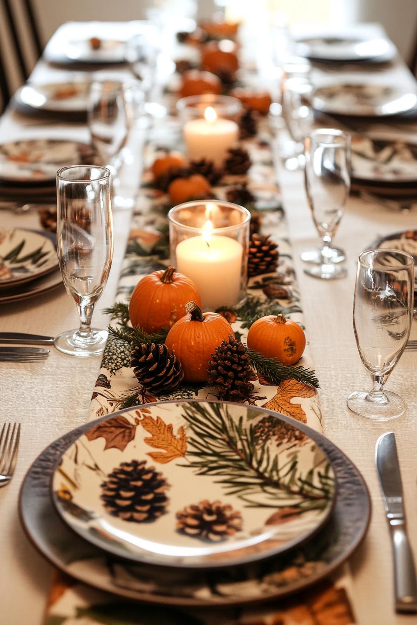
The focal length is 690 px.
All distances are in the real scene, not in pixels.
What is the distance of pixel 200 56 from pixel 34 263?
1645 mm

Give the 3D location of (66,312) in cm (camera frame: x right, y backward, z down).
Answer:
(-21, -102, 0)

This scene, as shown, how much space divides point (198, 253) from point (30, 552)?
50cm

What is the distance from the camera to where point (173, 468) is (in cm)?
66

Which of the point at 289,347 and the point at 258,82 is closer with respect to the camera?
the point at 289,347

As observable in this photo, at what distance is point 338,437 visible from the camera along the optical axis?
0.75 meters

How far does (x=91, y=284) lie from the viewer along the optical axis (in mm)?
901

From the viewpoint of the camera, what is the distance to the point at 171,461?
0.66m

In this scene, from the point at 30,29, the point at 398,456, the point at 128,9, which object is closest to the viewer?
the point at 398,456

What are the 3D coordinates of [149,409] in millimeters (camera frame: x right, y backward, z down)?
(-61, -718, 101)

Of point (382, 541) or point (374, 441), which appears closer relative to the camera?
point (382, 541)

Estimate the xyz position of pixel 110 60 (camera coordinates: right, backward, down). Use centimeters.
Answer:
(-35, -246, -89)

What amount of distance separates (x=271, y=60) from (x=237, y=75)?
0.96 feet

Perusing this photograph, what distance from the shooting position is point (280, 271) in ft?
3.69

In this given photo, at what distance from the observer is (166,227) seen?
1.22m

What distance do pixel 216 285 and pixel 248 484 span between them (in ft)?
1.29

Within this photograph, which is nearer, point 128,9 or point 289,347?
point 289,347

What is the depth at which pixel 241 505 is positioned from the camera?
0.61 m

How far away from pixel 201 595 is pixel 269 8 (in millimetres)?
4905

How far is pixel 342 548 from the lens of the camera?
545 millimetres

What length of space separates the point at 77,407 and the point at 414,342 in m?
0.46

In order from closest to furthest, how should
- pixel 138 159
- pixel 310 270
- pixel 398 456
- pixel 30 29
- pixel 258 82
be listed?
pixel 398 456 → pixel 310 270 → pixel 138 159 → pixel 258 82 → pixel 30 29

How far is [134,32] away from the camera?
2.84m
